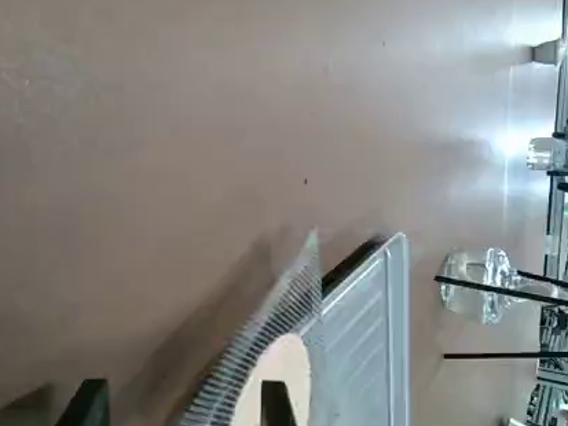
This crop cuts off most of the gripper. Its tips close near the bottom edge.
the round tan disc lateral position vs fingertips:
right by 1.5 inches
forward gap from the gripper tips along the approach axis to the round tan disc:
3.4 inches
